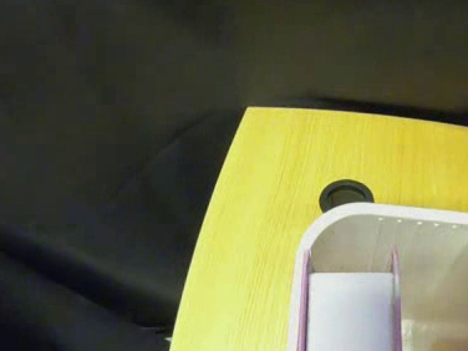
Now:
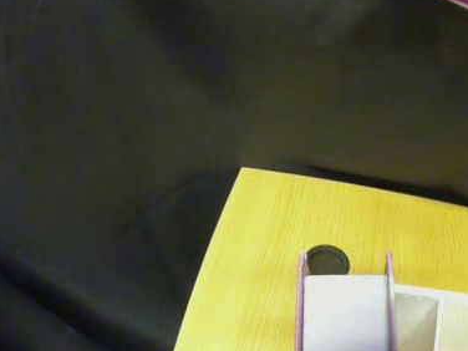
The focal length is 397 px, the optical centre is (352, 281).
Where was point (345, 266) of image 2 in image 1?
[369, 201]
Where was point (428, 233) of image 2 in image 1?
[462, 165]
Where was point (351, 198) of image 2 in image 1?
[370, 129]
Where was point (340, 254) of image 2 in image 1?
[362, 189]
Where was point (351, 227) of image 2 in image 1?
[373, 160]
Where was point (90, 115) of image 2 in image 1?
[64, 70]
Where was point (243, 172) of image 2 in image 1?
[248, 112]
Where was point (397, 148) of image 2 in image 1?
[416, 70]
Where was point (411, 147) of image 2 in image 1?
[432, 67]
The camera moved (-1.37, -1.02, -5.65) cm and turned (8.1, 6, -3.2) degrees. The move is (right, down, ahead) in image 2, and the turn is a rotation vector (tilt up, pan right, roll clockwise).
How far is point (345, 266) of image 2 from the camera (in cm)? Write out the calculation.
Match in image 1: (369, 201)
Lens distortion: too large to triangulate
Estimated depth ≈ 44.8 cm
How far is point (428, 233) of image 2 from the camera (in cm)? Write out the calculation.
Match in image 1: (462, 165)
Lens distortion: too large to triangulate
Estimated depth ≈ 50.2 cm
